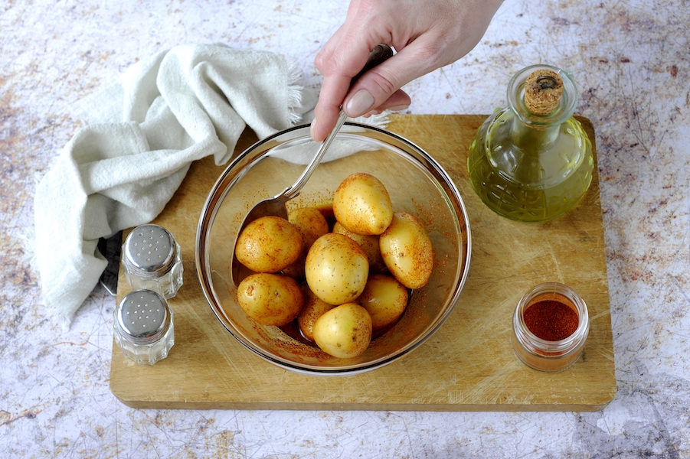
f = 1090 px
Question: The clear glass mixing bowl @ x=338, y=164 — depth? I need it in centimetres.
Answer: 88.0

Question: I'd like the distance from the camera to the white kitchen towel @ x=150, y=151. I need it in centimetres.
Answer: 89.5

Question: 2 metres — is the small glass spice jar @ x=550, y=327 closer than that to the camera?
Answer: Yep.

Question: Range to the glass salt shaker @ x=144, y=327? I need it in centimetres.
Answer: 80.6

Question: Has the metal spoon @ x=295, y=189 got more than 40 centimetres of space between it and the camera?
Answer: Yep.

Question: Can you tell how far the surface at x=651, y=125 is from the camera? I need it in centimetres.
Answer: 94.3

